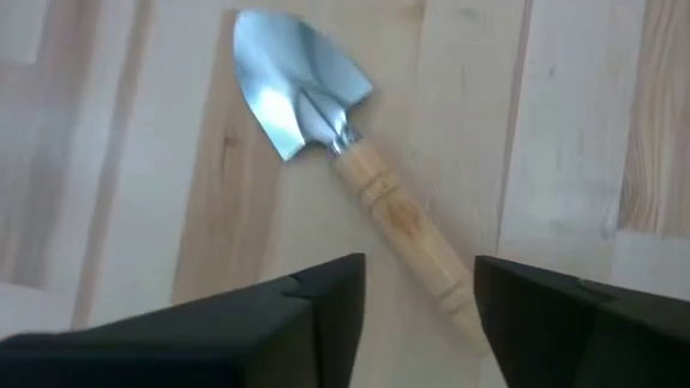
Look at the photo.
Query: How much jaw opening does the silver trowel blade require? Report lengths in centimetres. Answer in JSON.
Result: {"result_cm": 4.6}
